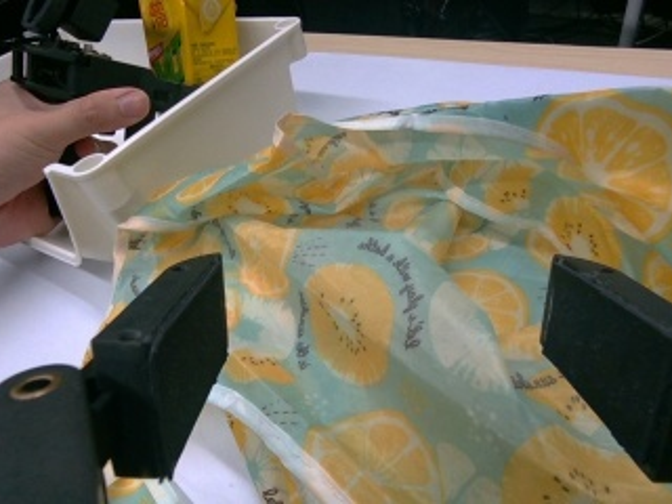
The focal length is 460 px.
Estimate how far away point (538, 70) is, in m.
0.364
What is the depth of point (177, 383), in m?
0.074
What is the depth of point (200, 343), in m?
0.084
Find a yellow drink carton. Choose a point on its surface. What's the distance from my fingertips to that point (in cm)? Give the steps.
Where the fingertips would meet: pixel (379, 278), depth ≈ 11.2 cm
Yellow drink carton: pixel (187, 26), depth ≈ 31.2 cm
Ahead = object depth - fingertip depth = 31.2 - 11.2 = 20.0 cm
Right of the fingertips ≈ -11.6 cm
Down from the fingertips ≈ -16.1 cm
Distance = √(ahead² + right² + down²) = √(20.0² + (-11.6)² + (-16.1)²) = 28.2 cm
